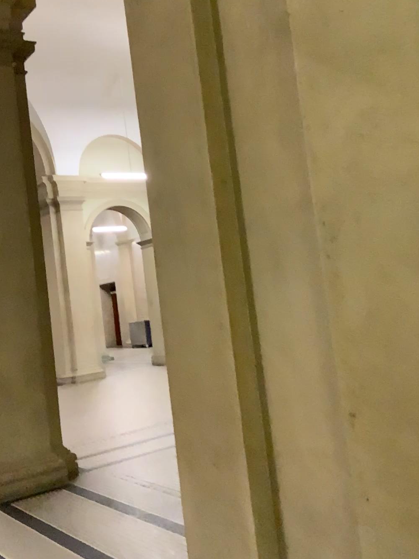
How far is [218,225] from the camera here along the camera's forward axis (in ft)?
9.03

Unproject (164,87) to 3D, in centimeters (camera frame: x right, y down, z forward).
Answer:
(-20, -85, 293)

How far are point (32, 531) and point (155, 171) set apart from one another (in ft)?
9.71

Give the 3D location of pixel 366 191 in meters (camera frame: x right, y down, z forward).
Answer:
(0.49, -0.28, 2.07)

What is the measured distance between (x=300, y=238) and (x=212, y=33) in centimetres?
99

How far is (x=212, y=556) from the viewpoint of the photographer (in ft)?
9.69

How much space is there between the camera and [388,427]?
2082 mm

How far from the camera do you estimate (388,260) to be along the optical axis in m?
2.02

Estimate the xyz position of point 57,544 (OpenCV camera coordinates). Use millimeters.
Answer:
(-977, 1698, 4427)

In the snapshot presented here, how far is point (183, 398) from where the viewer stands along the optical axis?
3.00 meters

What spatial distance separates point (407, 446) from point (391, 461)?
9cm

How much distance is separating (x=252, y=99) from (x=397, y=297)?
1062 mm

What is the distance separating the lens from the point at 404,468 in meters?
2.04

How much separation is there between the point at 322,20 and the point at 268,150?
0.56 m

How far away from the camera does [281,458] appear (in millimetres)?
2662

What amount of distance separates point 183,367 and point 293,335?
25.7 inches

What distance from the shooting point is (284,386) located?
2.60 m

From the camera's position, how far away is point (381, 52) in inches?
77.4
